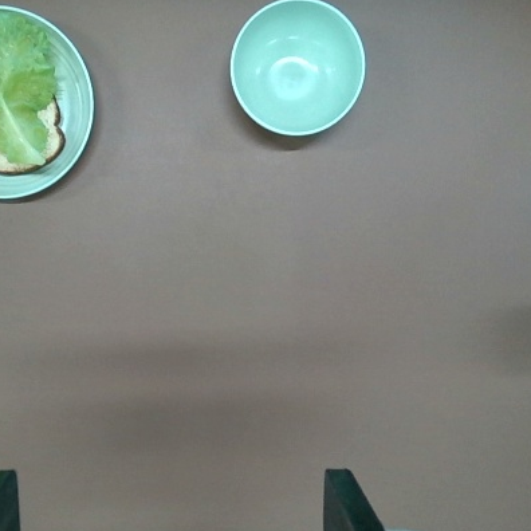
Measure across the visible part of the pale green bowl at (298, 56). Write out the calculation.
Real size ≈ 13.5 cm
Edge pixels: (231, 66), (365, 66)
Size in the image = 365 - 231 = 134 px
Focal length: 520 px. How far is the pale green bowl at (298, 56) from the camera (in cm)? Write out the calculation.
Distance = focal length × real size / size in the image = 520 × 13.5 / 134 = 52.4 cm
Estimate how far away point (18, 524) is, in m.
0.149
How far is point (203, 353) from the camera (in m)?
0.604
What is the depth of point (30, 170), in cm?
56.5
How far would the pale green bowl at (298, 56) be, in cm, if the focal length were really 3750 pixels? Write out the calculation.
Distance = focal length × real size / size in the image = 3750 × 13.5 / 134 = 377.8 cm
